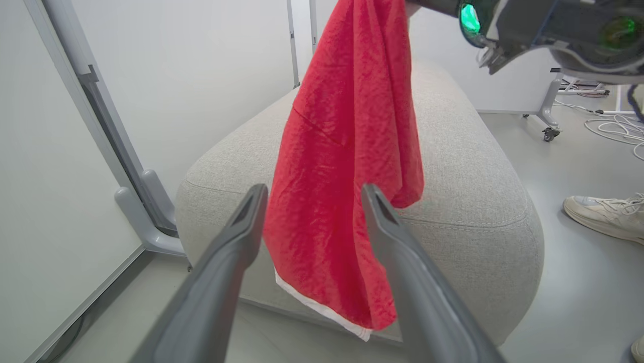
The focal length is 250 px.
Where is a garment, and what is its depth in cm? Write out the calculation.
Location: (349, 147)
Edges: (280, 147), (422, 178)
Size in pixels = sqrt((422 - 280)**2 + (178 - 147)**2) = 145 px
Physical size ~ 11.9 cm
Depth = focal length * physical size / size in pixels = 250 * 11.9 / 145 = 20.5 cm
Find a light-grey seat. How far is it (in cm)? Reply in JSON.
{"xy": [473, 220], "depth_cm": 27.8}
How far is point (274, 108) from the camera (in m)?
0.625
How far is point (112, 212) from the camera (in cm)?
55.4
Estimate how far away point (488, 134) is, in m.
0.433
